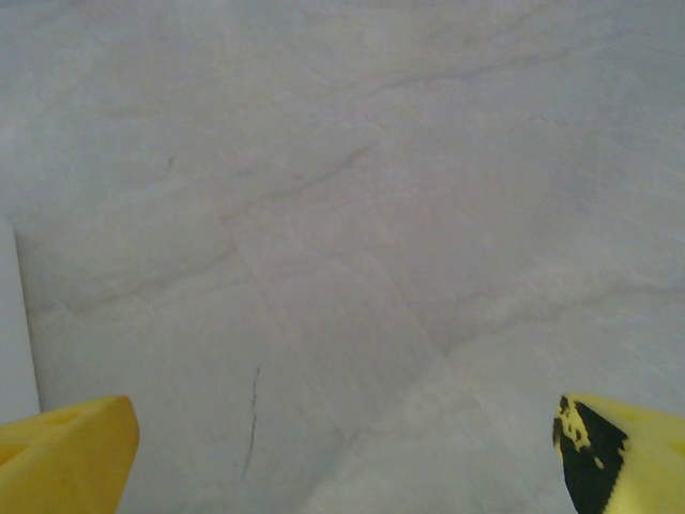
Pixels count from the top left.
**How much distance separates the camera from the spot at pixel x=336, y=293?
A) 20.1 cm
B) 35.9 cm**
A

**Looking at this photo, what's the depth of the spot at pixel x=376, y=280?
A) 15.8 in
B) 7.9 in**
B

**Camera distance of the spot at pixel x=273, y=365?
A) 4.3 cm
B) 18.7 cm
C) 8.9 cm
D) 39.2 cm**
B

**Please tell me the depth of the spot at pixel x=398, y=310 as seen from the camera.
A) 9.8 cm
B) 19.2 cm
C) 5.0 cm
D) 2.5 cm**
B

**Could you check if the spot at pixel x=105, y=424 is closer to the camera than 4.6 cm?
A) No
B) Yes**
A

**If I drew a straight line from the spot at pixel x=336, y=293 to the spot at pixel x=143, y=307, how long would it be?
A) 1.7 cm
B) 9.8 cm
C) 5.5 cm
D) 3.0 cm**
B

